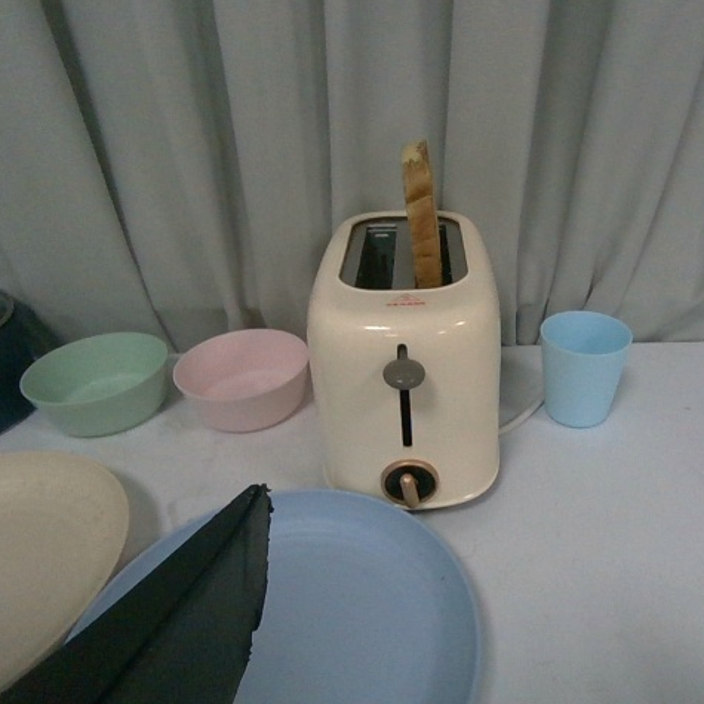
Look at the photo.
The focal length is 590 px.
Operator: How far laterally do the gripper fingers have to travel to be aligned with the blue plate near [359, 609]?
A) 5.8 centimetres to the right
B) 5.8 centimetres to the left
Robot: B
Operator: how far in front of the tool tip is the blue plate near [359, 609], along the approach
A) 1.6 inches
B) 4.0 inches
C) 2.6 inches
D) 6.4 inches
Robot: D
